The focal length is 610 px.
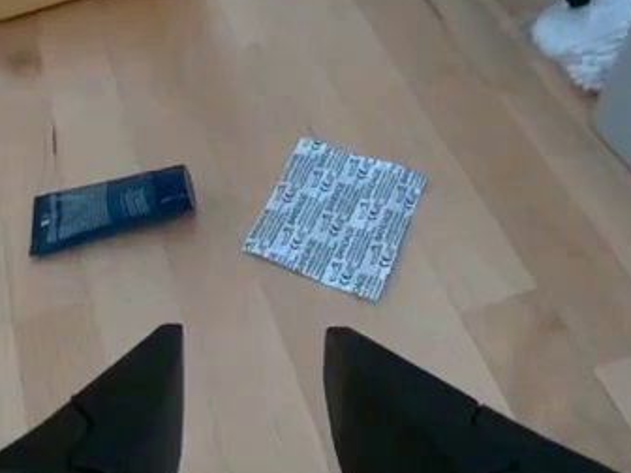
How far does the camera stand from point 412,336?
0.333 m

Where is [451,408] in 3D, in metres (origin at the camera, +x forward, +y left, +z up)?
(0.078, -0.016, -0.021)

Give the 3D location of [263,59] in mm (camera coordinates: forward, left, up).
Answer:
(436, 38, 126)

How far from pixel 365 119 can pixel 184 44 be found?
5.75 inches

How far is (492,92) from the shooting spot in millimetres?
426

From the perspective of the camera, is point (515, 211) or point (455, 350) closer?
point (455, 350)

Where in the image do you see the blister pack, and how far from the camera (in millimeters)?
[338,216], 369 millimeters

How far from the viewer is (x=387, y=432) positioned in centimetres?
8.1

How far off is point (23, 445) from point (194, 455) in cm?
25.0

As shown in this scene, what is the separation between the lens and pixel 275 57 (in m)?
0.437

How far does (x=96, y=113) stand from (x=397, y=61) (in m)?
0.211

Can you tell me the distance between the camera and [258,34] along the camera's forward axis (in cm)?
44.9

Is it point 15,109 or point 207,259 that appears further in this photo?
point 15,109

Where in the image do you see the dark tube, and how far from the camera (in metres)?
[111, 211], 0.342 metres

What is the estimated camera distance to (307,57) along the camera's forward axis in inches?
17.24

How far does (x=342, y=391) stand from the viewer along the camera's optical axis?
0.096 meters

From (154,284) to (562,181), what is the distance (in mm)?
247

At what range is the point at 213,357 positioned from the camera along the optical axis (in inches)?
12.57

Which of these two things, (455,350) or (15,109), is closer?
(455,350)
